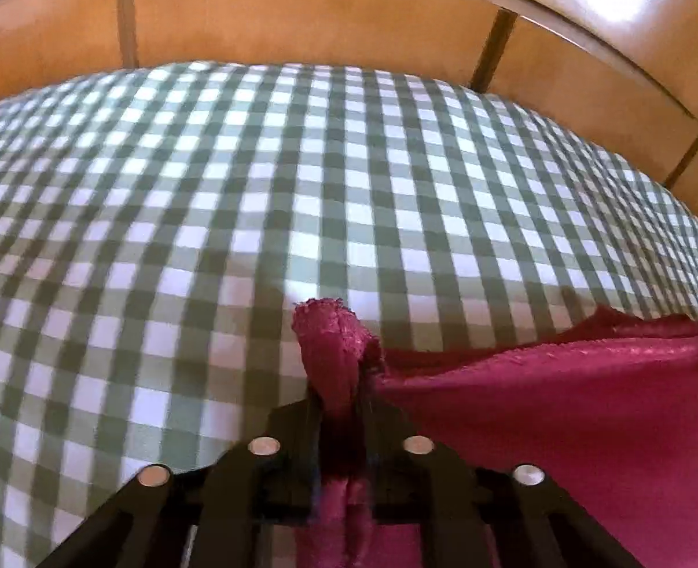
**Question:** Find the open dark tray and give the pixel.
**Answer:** not in frame

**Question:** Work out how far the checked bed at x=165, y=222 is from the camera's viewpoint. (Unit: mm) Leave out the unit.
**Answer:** 169

